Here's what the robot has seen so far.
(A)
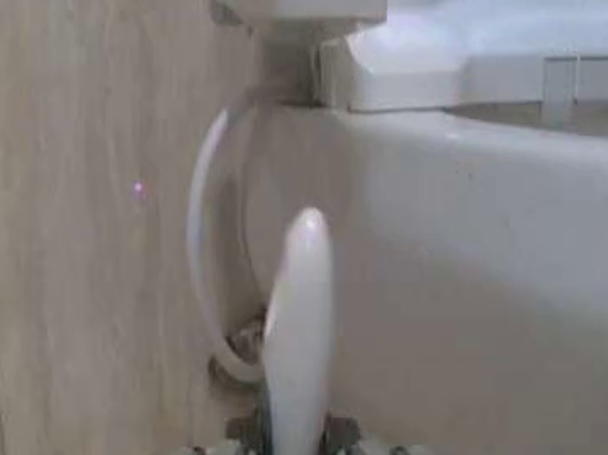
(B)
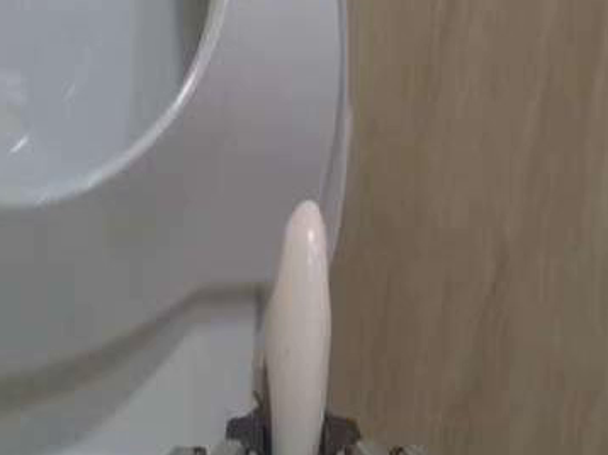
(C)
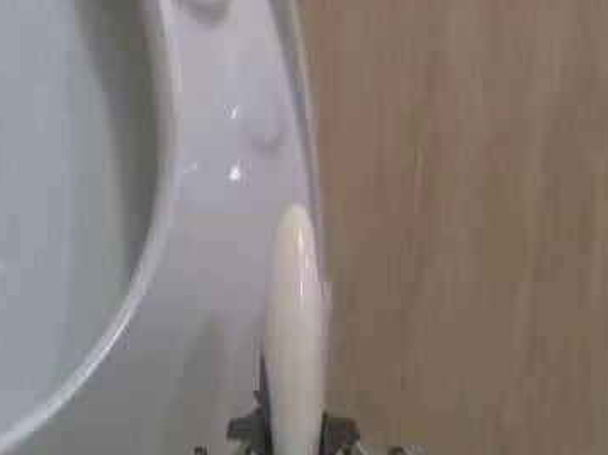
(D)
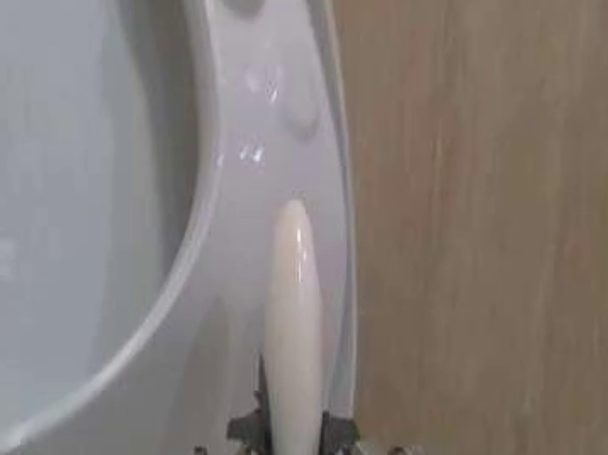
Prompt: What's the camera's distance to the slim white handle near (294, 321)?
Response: It's about 16.8cm away.

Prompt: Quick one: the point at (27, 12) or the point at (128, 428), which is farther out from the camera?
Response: The farther one is the point at (27, 12).

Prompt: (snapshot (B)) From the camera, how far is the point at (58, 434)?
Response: That's 26.1cm.

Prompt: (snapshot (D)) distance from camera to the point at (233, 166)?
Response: The depth is 24.9cm.

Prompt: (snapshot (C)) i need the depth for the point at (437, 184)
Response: Estimated at 52.5cm.

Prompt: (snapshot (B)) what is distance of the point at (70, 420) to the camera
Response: Estimated at 26.4cm.

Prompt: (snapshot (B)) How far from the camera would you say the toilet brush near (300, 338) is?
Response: It's about 16.9cm away.

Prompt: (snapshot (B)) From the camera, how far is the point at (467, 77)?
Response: 53.6cm or so.

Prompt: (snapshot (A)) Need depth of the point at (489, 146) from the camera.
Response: About 30.0cm.

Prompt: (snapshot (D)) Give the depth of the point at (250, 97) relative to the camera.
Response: Depth: 26.9cm.

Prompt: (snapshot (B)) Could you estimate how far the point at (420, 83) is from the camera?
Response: It's about 57.1cm away.

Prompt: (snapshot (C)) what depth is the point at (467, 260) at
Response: Maybe 49.4cm.

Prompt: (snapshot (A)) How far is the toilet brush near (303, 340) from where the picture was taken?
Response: About 17.3cm from the camera.

